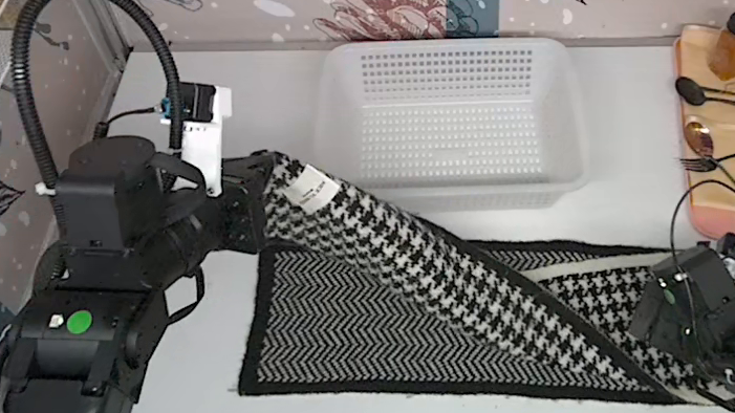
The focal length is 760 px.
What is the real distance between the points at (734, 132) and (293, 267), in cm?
65.3
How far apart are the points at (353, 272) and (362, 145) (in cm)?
29.7
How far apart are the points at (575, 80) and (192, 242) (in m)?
0.614
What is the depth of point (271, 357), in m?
0.902
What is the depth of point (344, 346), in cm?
90.4
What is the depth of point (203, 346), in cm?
90.2
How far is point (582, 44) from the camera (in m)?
1.250
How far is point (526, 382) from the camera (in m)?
0.879
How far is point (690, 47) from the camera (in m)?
1.206
